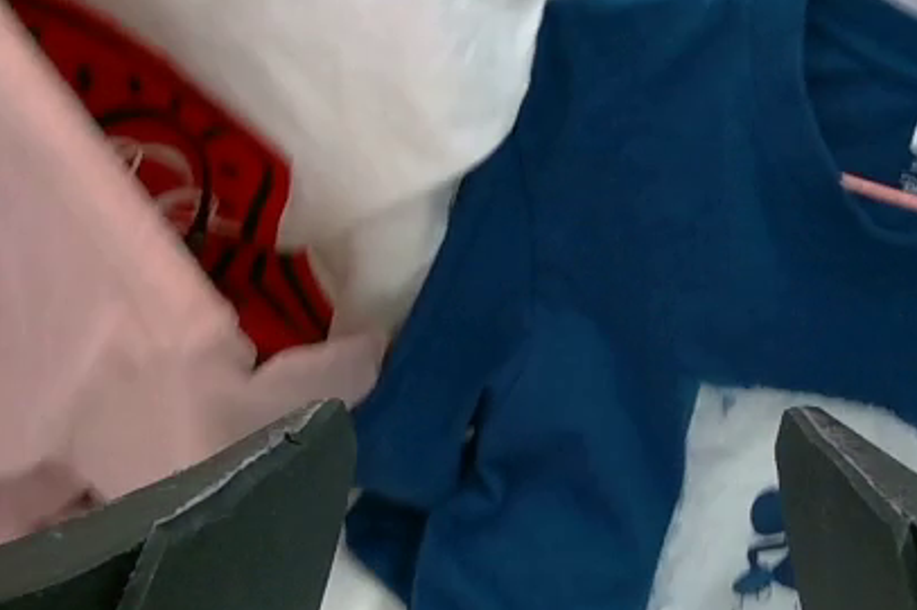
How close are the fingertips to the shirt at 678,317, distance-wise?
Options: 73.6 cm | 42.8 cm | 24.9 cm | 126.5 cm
24.9 cm

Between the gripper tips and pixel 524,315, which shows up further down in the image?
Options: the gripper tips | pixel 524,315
the gripper tips

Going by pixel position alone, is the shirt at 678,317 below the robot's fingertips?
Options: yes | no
no

